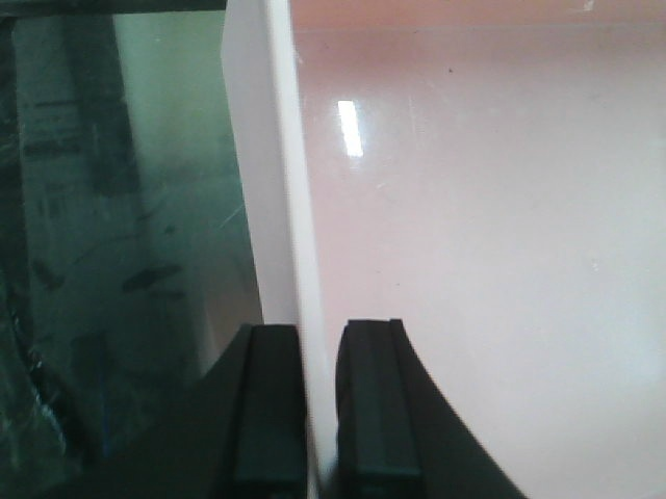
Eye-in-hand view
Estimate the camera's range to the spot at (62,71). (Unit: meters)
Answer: About 0.357 meters.
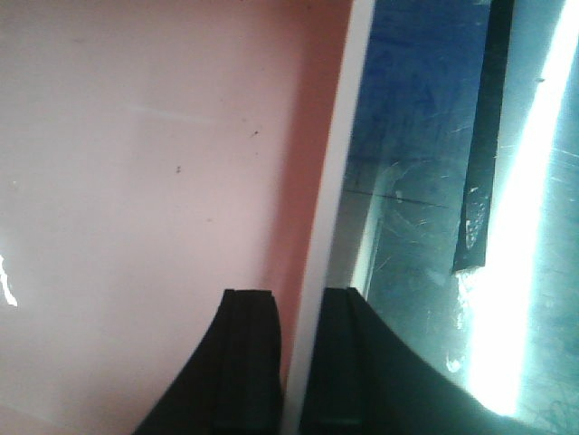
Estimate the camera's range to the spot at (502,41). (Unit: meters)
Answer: About 0.326 meters.
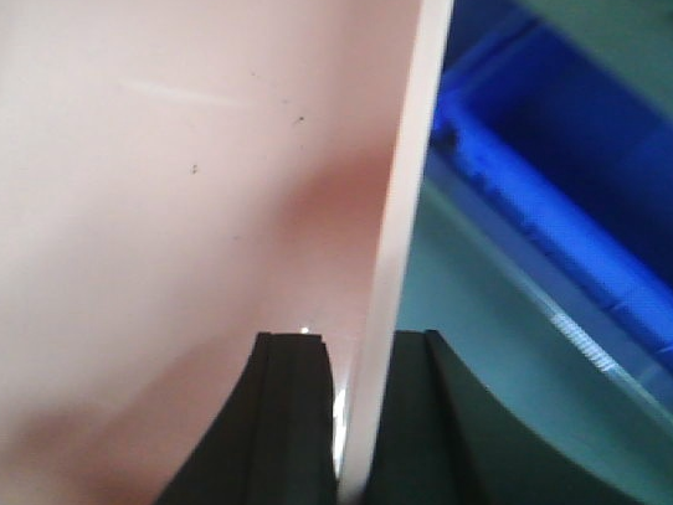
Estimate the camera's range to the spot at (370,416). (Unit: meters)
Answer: About 0.090 meters.
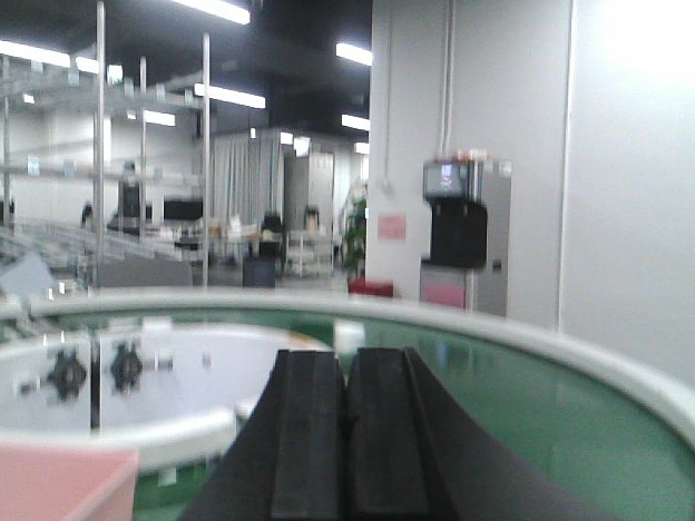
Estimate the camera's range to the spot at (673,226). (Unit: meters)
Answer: About 2.834 meters.
